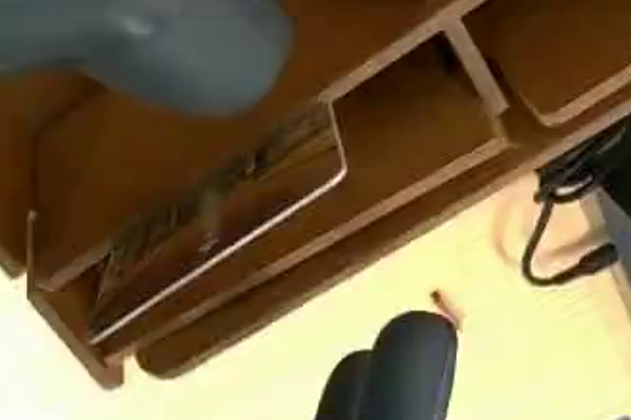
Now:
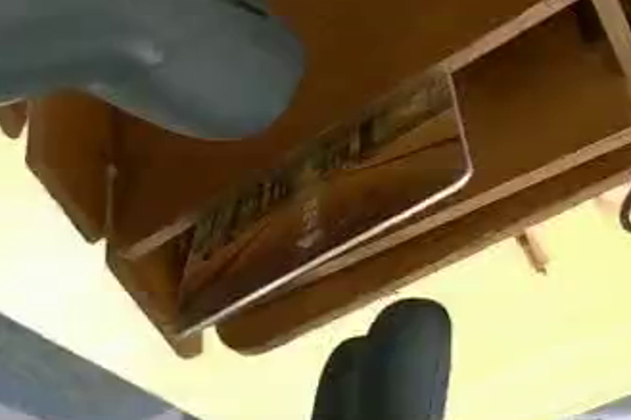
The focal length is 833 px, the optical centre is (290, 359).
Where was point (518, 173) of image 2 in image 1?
[399, 189]
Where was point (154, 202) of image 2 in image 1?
[69, 236]
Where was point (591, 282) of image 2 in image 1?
[504, 337]
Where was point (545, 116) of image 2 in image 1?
[419, 140]
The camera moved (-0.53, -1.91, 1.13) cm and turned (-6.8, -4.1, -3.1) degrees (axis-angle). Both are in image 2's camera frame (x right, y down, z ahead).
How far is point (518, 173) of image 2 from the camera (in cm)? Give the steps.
Same point in image 1: (399, 189)
Lens distortion: small
Without the rotation = (399, 189) rotated by (6.8, 4.1, 3.1) degrees = (477, 88)
Shift in y = 88 - 173 = -85 px
Pixels from centre = 88 - 359 = -271 px
Depth = (focal length * move down - pixels from centre * move ahead) / shift = (833 * (-1.91) - (-271) * 1.13) / (-85) = (-1591.03 - (-306.23)) / (-85) = -1284.8 / (-85) = 15.1 cm
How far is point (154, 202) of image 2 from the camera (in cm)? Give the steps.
Same point in image 1: (69, 236)
Lens distortion: small
Without the rotation = (69, 236) rotated by (6.8, 4.1, 3.1) degrees = (137, 125)
Shift in y = 125 - 202 = -77 px
Pixels from centre = 125 - 359 = -234 px
Depth = (focal length * move down - pixels from centre * move ahead) / shift = (833 * (-1.91) - (-234) * 1.13) / (-77) = (-1591.03 - (-264.42)) / (-77) = -1326.61 / (-77) = 17.2 cm
